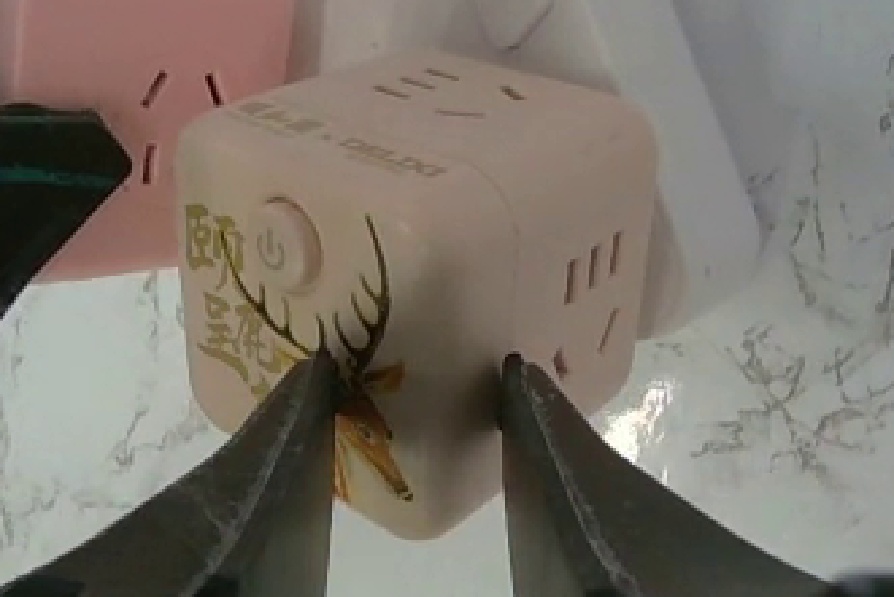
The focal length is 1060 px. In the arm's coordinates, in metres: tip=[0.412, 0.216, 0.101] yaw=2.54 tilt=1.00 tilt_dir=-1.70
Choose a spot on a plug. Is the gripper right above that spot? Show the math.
Plug: pixel (422, 217)
Spot straight below the gripper: (419, 387)
Error right in the image ~ 0.010 m
Error up in the image ~ 0.024 m
Image right, in the arm's axes = (cos(yaw), sin(yaw)) = (cos(2.54), sin(2.54)) = (-0.824, 0.566)
Image up, in the arm's axes = (-sin(yaw), cos(yaw)) = (-0.566, -0.824)
Move = error right * image right + error up * image up = 0.010 * (-0.824, 0.566) + 0.024 * (-0.566, -0.824) = (-0.022, -0.014) m
Goal = tip + move = (0.412, 0.216) + (-0.022, -0.014) = (0.390, 0.202) m
Length of the move = sqrt((-0.022)**2 + (-0.014)**2) = 0.026 m
Lined up (within 0.02 m)? 0.026 >= 0.02, so no
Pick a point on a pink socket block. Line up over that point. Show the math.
Pink socket block: pixel (147, 36)
Spot straight below the gripper: (419, 387)
Error right in the image ~ -0.061 m
Error up in the image ~ 0.057 m
Image right, in the arm's axes = (cos(yaw), sin(yaw)) = (cos(2.54), sin(2.54)) = (-0.824, 0.566)
Image up, in the arm's axes = (-sin(yaw), cos(yaw)) = (-0.566, -0.824)
Move = error right * image right + error up * image up = -0.061 * (-0.824, 0.566) + 0.057 * (-0.566, -0.824) = (0.018, -0.081) m
Goal = tip + move = (0.412, 0.216) + (0.018, -0.081) = (0.430, 0.135) m
Length of the move = sqrt(0.018**2 + (-0.081)**2) = 0.083 m
Lined up to begin with (within 0.02 m)? 0.083 >= 0.02, so no
